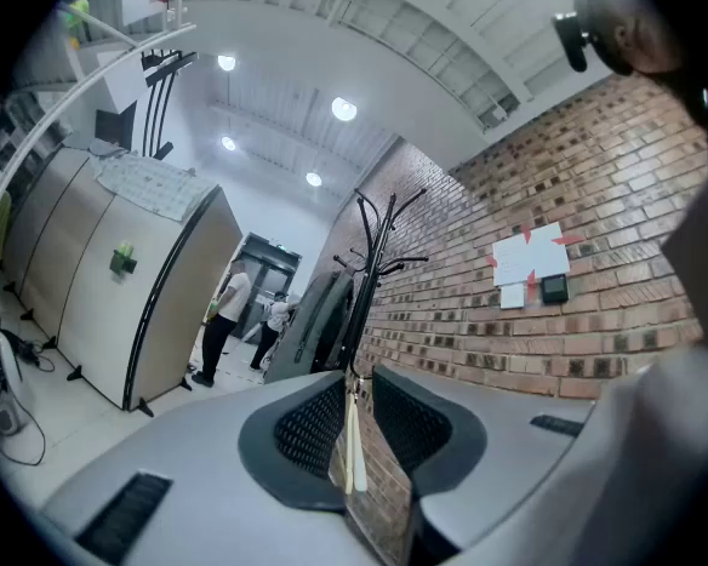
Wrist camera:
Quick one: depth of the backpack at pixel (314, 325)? ~39 cm.
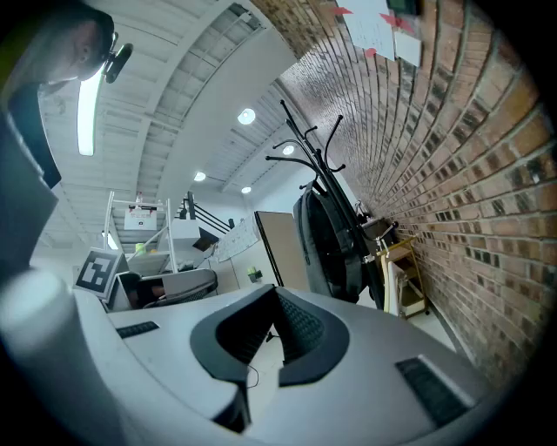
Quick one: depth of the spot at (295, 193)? ~500 cm.
